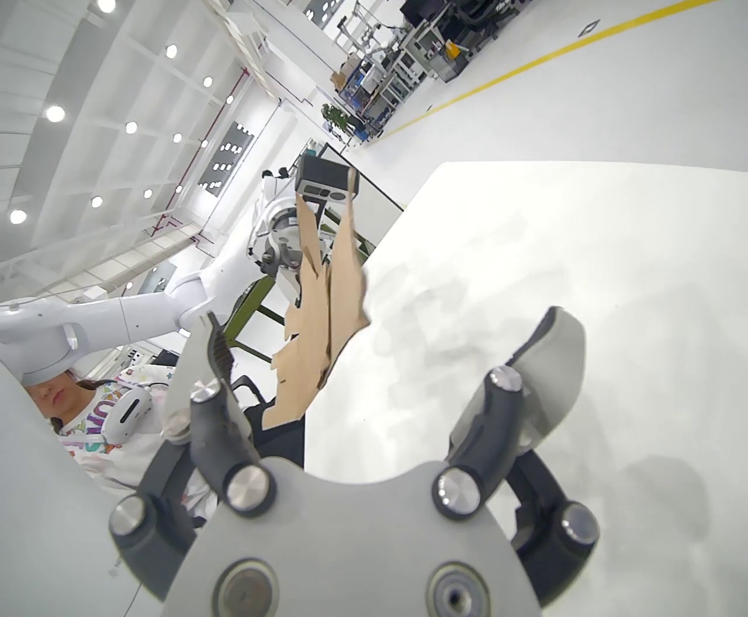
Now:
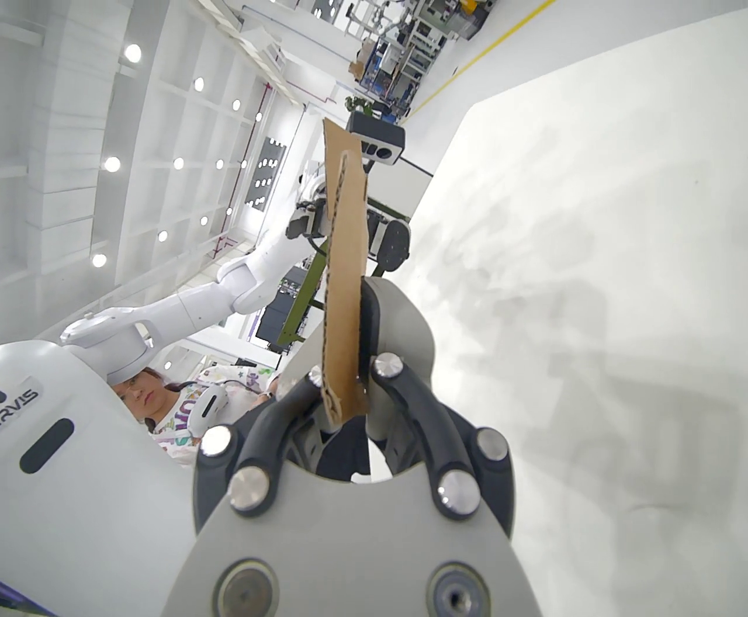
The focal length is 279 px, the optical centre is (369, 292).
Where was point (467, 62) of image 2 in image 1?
[441, 103]
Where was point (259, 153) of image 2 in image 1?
[223, 136]
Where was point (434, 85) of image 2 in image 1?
[409, 115]
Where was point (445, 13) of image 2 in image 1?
[429, 52]
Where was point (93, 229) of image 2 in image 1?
[18, 181]
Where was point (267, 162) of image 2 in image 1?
[231, 147]
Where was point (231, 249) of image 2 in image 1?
[174, 230]
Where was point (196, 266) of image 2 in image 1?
[130, 241]
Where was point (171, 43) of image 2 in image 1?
[150, 3]
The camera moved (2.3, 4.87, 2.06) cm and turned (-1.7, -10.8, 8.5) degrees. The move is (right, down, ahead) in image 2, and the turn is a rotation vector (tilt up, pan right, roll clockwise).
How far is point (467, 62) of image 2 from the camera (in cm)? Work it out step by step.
Match in image 1: (441, 103)
Lens distortion: too large to triangulate
Depth: about 230.3 cm
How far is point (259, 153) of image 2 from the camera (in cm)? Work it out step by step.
Match in image 1: (223, 136)
Lens distortion: small
Without the rotation = (223, 136) rotated by (1.7, 10.8, -8.5) degrees = (263, 157)
Parallax in x = 263 - 259 = 4 px, too small to triangulate
Depth: about 576.4 cm
